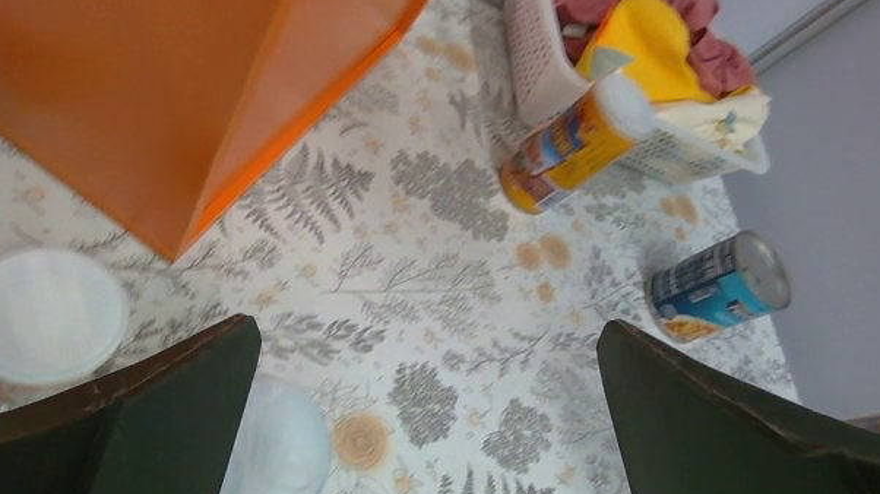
**Question:** How far should the end effector advance along its axis to be level with the white-topped can seen at (44, 309)? Report lengths in centimetres.
**Answer:** Around 6.7 centimetres to go.

**Question:** Determine the left-right offset of the white-topped can seen at (44, 309) from the fingertips. Report lengths in centimetres.
**Answer:** For the white-topped can seen at (44, 309): 17.4 centimetres left.

